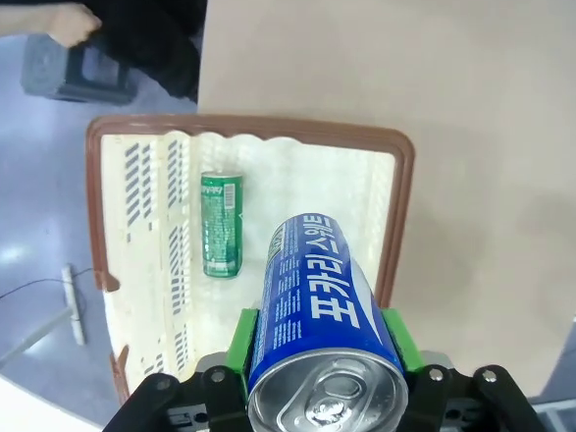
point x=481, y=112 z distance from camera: 38.0 cm
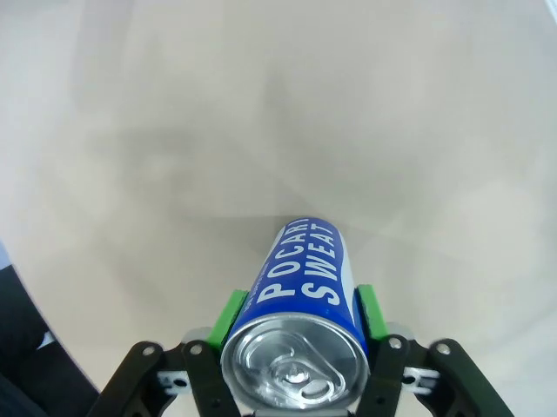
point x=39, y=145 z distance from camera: 22.0 cm
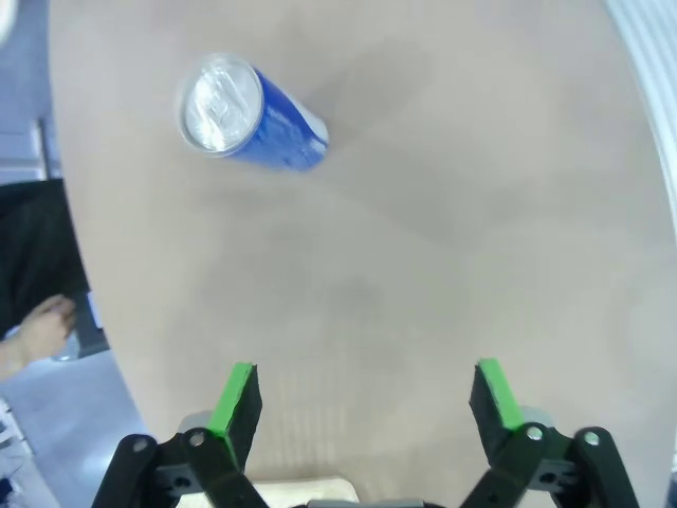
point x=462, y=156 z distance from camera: 27.9 cm
